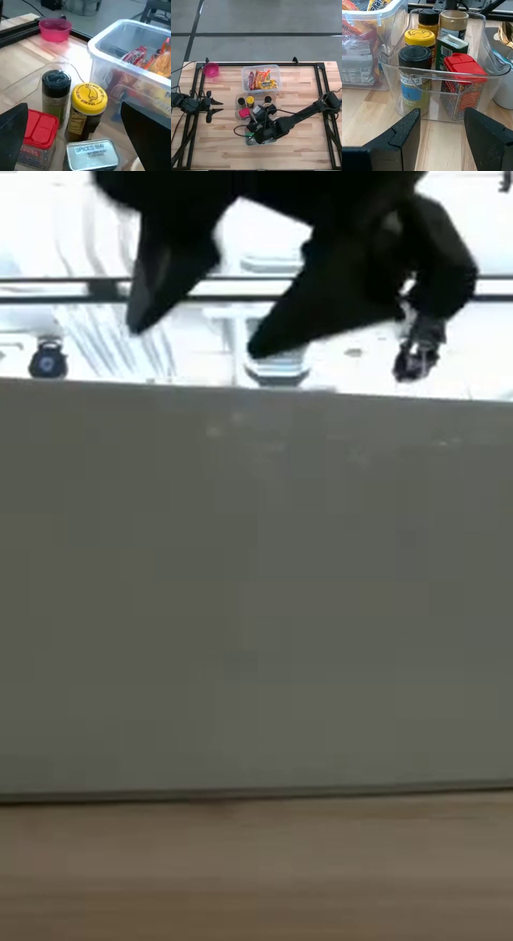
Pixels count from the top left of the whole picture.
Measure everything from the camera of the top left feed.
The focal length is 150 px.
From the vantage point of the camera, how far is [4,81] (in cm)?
35.6

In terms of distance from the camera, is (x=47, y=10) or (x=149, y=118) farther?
(x=47, y=10)

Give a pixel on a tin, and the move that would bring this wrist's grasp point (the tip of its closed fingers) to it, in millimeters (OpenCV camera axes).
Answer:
[91,154], offset (12, 64, 78)

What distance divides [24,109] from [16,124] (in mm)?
15

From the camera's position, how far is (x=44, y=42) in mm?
530

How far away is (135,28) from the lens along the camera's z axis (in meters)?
0.353

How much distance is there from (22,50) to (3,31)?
122 mm

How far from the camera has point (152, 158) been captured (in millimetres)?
87

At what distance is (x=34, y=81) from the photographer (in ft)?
1.237

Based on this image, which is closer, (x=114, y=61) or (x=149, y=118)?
(x=149, y=118)

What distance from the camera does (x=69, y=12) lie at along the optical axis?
3.230 metres

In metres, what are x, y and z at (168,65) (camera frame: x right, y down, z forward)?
(0.144, -0.034, 0.294)

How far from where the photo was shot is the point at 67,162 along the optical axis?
18.0 cm

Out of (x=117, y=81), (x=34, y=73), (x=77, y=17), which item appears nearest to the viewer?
(x=117, y=81)

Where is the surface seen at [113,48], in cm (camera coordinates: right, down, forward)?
(6.0, -8.1, 35.0)

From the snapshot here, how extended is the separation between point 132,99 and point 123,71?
0.087 meters

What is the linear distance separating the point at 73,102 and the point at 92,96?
0.027 meters

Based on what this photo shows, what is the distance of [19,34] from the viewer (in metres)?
0.513
